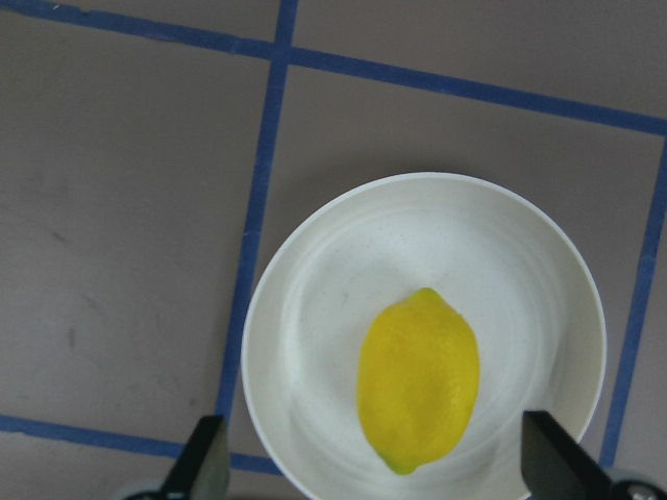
Relative to where the hand is now, is the lemon left or right? Answer in a sentence.
Answer: For alignment with the lemon, the direction of travel is right.
